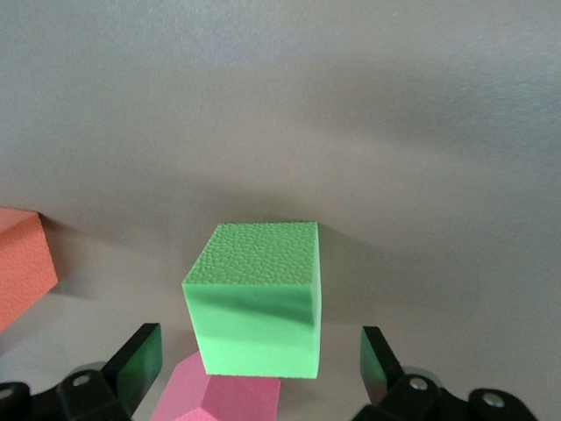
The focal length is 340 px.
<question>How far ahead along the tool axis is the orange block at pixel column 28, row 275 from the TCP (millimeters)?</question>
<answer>The orange block at pixel column 28, row 275: 59 millimeters.</answer>
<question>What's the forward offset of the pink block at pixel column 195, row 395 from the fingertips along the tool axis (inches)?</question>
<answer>1.7 inches or so.</answer>
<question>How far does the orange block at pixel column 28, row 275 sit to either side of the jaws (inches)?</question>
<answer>Best guess: 6.2 inches to the left.</answer>
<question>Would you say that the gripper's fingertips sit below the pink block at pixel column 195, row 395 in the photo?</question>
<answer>No.</answer>
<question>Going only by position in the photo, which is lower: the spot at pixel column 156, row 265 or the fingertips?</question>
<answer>In the photo, the fingertips appear lower than the spot at pixel column 156, row 265.</answer>
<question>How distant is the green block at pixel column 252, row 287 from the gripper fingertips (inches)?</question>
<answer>About 1.4 inches straight-line.</answer>
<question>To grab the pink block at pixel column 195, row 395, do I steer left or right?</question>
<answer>It's left for the pink block at pixel column 195, row 395.</answer>
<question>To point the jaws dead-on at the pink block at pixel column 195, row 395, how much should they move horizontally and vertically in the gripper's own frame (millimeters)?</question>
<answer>It's 45 millimeters to the left and 56 millimeters down.</answer>
